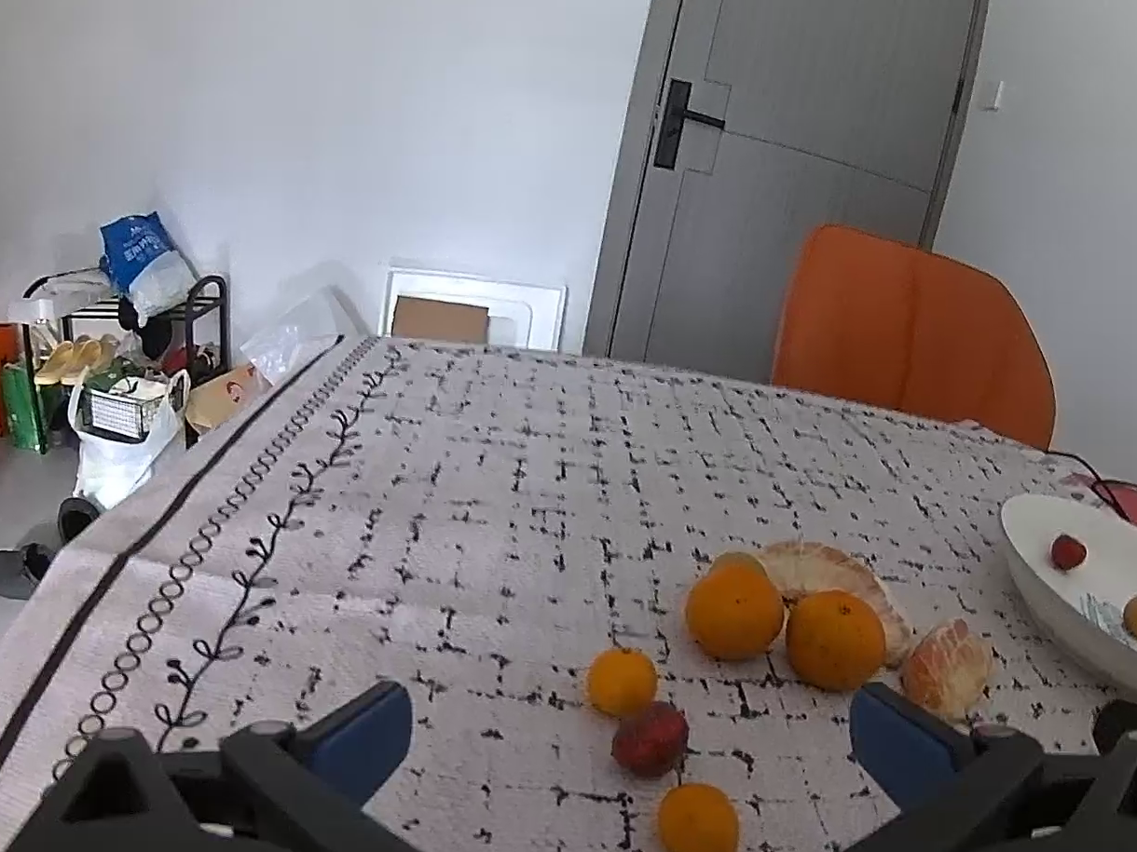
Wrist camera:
the red fruit at pixel (650,741) real width: 3 centimetres
3D distance between the red fruit at pixel (650,741) and the white bowl at pixel (1051,611): 24 centimetres
which nearer the table at pixel (453,508) or the red fruit at pixel (650,741): the red fruit
the white bowl at pixel (1051,611) camera range: 31 centimetres
